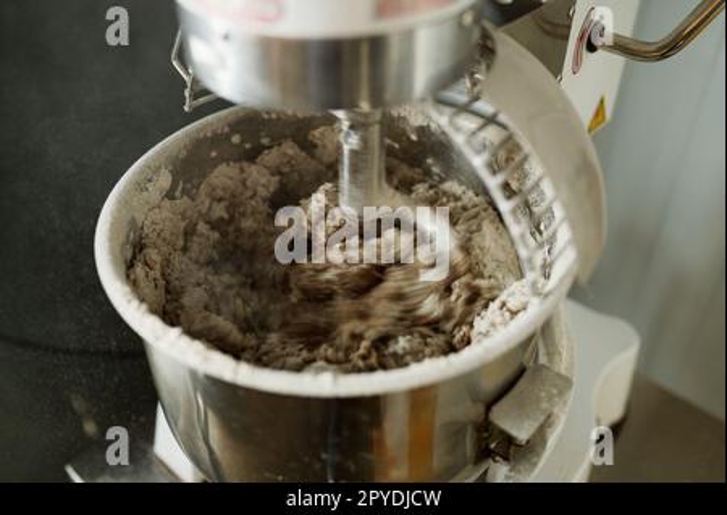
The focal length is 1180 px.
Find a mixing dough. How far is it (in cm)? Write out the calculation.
Position in the image: (319, 299)
Endpoints: (134, 254), (525, 296)
Apparent size = sqrt((525 - 134)^2 + (296 - 254)^2) = 393 px
Real size ≈ 29.8 cm
Depth = focal length * real size / apparent size = 1180 * 29.8 / 393 = 89.5 cm
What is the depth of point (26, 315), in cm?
93.7
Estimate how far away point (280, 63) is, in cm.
67.4
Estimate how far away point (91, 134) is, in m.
0.924
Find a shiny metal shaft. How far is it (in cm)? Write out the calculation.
Position in the image: (361, 159)
Endpoints: (361, 110), (361, 212)
Apparent size = 212 - 110 = 102 px
Real size ≈ 7.0 cm
Depth = focal length * real size / apparent size = 1180 * 7.0 / 102 = 81.0 cm
